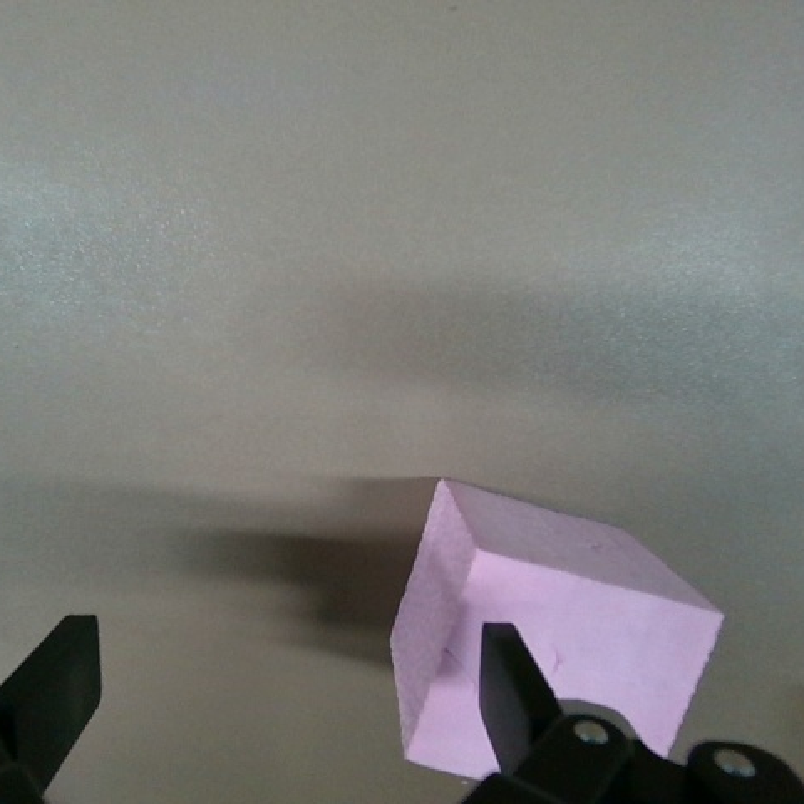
Tell me the sideways offset of the pink block at (618, 635) relative to the end effector. Answer in centimeters. Use signs: + is right.
+8.0
Where is the pink block at (618, 635) vertically relative to where my hand is pointing, in the wrist camera image, in centimeters? Use signs: + is up.
+0.8
